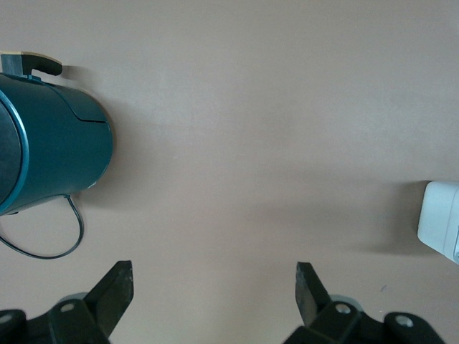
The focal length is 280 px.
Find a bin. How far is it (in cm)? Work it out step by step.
Pixel: (438, 218)
Edge pixels: (438, 181), (438, 251)
Size in the image = 251 - 181 = 70 px
Actual size ≈ 14.4 cm
Depth = focal length × actual size / size in the image = 280 × 14.4 / 70 = 57.6 cm
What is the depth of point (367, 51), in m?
0.577
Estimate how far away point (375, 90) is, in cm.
58.9
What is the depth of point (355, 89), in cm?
58.9
